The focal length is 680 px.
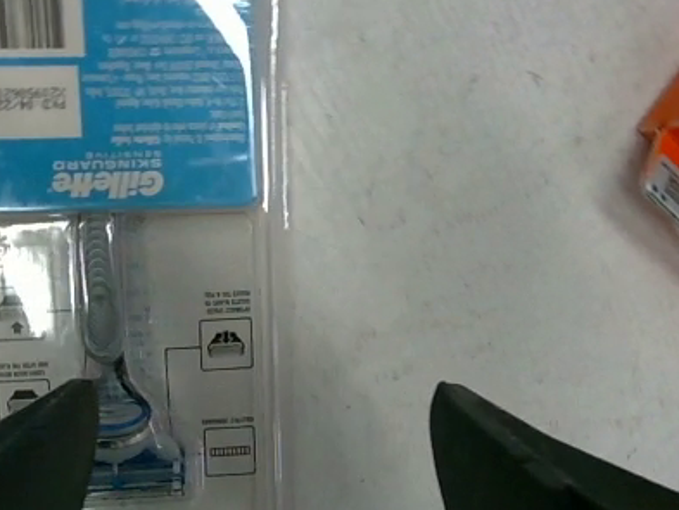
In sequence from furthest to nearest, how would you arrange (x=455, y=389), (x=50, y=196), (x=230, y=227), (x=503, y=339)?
(x=503, y=339) > (x=230, y=227) > (x=50, y=196) > (x=455, y=389)

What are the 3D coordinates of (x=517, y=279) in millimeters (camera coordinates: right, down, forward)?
(57, 8, 225)

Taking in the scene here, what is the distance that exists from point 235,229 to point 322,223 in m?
0.03

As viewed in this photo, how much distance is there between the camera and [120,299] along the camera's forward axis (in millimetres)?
181

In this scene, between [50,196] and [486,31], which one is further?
[486,31]

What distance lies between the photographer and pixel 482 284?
0.731 feet

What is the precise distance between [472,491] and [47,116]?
0.438 ft

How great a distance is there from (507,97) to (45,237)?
14.6 cm

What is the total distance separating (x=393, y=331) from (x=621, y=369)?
81 millimetres

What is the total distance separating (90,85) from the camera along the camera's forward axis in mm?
170

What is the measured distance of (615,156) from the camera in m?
0.23

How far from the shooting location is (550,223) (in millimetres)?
226

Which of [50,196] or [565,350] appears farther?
[565,350]

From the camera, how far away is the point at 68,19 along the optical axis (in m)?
0.17

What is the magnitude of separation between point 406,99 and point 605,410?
12.4 cm

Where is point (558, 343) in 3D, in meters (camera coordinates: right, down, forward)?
(0.072, 0.029, 0.231)

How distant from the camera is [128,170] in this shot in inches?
6.85

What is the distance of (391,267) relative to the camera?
21.6 cm

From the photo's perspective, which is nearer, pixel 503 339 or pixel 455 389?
pixel 455 389

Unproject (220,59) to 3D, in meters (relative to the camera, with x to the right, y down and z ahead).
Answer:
(-0.031, -0.050, 0.176)

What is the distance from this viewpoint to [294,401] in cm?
21.3

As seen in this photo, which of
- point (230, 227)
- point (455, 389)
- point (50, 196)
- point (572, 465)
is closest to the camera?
point (572, 465)

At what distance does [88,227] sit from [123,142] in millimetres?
24
